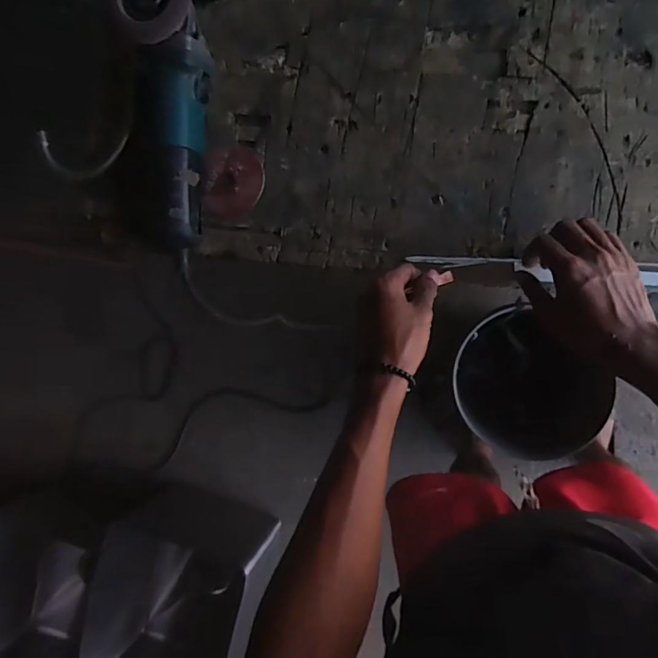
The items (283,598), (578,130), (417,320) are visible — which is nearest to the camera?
(283,598)

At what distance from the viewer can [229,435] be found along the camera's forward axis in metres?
1.590

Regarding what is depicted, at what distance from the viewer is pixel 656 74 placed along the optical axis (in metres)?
0.449

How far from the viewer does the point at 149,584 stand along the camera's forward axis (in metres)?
1.460

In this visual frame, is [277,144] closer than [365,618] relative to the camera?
No

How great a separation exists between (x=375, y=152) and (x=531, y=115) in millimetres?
170

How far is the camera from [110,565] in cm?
127.5

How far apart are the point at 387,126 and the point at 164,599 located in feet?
5.572

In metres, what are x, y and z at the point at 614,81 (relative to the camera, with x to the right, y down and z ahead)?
(0.297, -0.257, 0.458)

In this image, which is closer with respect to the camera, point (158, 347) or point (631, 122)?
point (631, 122)

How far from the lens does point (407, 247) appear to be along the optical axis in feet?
1.660

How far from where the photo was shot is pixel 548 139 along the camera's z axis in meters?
0.474

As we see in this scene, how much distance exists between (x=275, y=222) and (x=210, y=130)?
0.446 feet

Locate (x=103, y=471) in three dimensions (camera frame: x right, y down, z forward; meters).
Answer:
(-0.647, 0.412, 1.374)

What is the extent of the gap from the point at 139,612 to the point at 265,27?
163.0 centimetres

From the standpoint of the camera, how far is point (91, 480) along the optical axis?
1.357 m

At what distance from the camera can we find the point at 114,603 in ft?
4.438

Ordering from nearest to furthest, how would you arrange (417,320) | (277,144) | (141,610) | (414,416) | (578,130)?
(417,320)
(578,130)
(277,144)
(414,416)
(141,610)

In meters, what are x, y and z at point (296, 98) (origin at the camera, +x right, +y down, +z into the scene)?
(-0.036, -0.268, 0.536)

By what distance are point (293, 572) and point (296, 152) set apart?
17.10 inches

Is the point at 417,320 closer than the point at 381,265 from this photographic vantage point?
Yes

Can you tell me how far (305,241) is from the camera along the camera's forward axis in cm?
53.3

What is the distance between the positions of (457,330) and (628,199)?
0.670 metres
